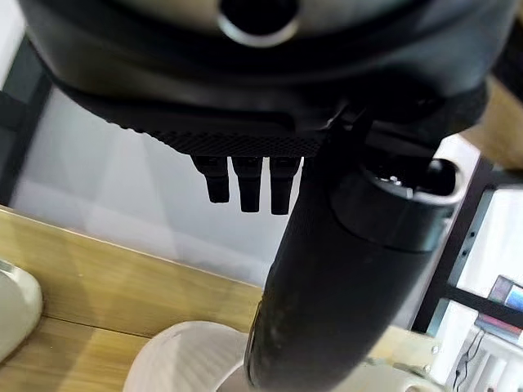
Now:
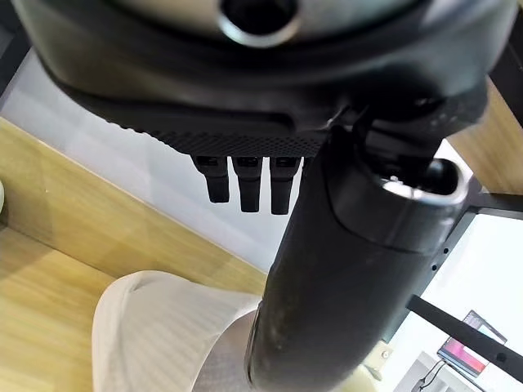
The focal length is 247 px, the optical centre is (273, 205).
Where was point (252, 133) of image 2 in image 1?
on the gripper
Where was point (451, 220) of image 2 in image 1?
on the gripper
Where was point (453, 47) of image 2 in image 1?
on the gripper
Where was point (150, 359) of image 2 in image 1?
out of view
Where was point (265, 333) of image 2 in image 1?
on the gripper
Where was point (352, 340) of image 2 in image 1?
on the gripper
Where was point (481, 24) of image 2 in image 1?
on the gripper
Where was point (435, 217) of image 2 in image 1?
on the gripper
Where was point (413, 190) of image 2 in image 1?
on the gripper
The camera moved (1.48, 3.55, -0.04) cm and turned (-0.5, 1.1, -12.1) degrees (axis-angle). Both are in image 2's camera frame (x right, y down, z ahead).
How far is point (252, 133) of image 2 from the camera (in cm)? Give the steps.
Same point in image 1: it moves with the camera, so can't triangulate
Depth by eye ≈ 6.0 cm
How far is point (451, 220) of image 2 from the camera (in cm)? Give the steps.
Same point in image 1: it moves with the camera, so can't triangulate
Depth by eye ≈ 5.5 cm
